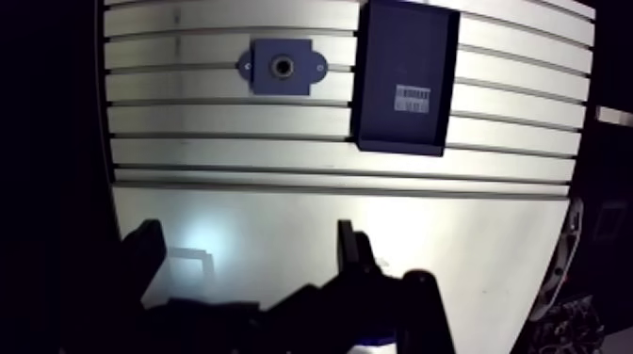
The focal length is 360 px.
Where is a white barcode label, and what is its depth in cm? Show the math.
Location: (412, 95)
Edge pixels: (410, 111), (413, 86)
Span in the image = √((413 − 410)² + (111 − 86)²) = 25 px
True span ≈ 3.5 cm
Depth = focal length × true span / span in the image = 360 × 3.5 / 25 = 50.4 cm
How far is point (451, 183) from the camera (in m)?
0.539
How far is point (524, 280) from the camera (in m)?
0.600
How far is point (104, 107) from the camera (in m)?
0.477
